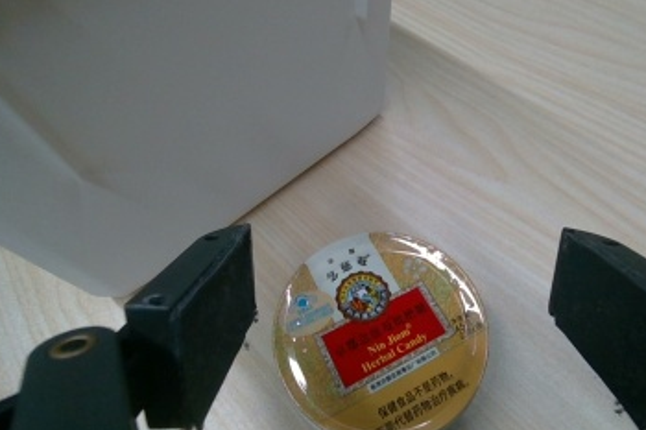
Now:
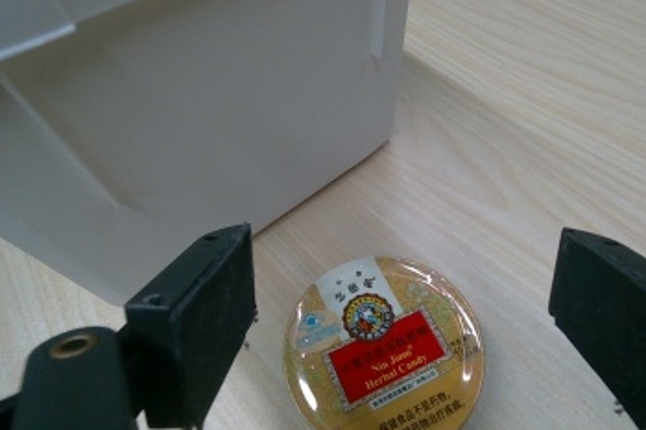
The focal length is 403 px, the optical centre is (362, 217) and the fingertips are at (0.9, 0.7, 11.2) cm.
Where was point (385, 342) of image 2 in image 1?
[381, 322]
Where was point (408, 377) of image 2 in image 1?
[408, 357]
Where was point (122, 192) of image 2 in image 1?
[89, 171]
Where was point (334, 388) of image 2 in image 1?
[329, 372]
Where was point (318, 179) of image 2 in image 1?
[306, 156]
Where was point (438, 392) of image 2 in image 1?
[440, 372]
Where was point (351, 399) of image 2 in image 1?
[347, 383]
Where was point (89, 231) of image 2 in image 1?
[55, 213]
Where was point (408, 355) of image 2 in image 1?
[407, 334]
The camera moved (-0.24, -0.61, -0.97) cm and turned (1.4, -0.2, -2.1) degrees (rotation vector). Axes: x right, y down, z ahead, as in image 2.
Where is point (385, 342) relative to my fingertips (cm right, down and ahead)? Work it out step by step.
In image 1: (381, 322)
Lens distortion: small
Corrected for the turn = (381, 322) rotated by (-1.4, 0.2, 2.1) degrees = (378, 333)
Disparity in y = 333 - 342 = -9 px, too small to triangulate
Depth ~ 13.9 cm
Right of the camera = (x - centre x) * depth / focal length = (385 - 362) * 13.9 / 403 = 0.8 cm
Down from the camera = (y - centre y) * depth / focal length = (342 - 217) * 13.9 / 403 = 4.3 cm
From the fingertips = (right, down, depth) - fingertips = (0.8, 4.3, 13.9) - (0.9, 0.7, 11.2) = (-0.1, 3.6, 2.7) cm
Would closing now pinch that exact spot? no
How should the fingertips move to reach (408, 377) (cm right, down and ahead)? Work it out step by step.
In image 1: (408, 357)
Lens distortion: small
Corrected for the turn = (408, 357) rotated by (-1.4, 0.2, 2.1) degrees = (404, 370)
Disparity in y = 370 - 377 = -7 px, too small to triangulate
Depth ~ 13.3 cm
Right of the camera = (x - centre x) * depth / focal length = (408 - 362) * 13.3 / 403 = 1.5 cm
Down from the camera = (y - centre y) * depth / focal length = (377 - 217) * 13.3 / 403 = 5.3 cm
From the fingertips = (right, down, depth) - fingertips = (1.5, 5.3, 13.3) - (0.9, 0.7, 11.2) = (0.6, 4.6, 2.1) cm
Would closing now pinch that exact spot? no
